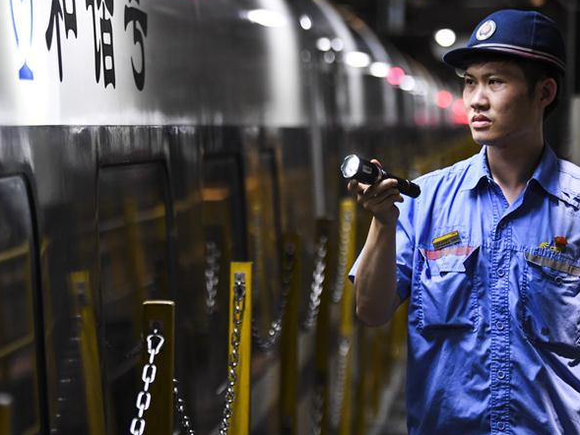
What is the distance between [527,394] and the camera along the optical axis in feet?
9.01

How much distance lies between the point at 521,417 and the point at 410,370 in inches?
11.0

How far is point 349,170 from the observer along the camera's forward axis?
8.44ft

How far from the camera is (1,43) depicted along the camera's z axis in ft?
7.92

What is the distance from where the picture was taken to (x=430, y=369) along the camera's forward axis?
2.84 metres

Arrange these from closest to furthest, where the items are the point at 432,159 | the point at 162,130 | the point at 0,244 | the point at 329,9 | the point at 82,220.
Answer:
the point at 0,244 → the point at 82,220 → the point at 162,130 → the point at 329,9 → the point at 432,159

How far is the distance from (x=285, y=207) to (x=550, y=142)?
216 inches

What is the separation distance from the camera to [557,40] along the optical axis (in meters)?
2.86

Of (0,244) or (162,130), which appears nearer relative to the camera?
(0,244)

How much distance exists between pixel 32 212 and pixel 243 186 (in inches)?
108

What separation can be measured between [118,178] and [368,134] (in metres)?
7.36

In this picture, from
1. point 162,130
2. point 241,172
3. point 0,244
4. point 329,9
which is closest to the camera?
point 0,244

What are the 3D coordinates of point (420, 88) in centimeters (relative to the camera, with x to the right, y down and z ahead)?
(196, -194, 1847)

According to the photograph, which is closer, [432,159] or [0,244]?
[0,244]

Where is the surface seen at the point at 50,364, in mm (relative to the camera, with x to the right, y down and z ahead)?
(-522, 321, 2687)

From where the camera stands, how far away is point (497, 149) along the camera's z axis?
2.88m

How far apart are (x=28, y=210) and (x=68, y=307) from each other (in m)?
0.32

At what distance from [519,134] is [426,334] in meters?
0.50

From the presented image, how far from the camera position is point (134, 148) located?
3.45 m

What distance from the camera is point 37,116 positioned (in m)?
2.64

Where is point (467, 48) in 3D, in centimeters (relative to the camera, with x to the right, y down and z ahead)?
(40, -38, 280)

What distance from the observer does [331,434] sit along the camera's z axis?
25.0ft
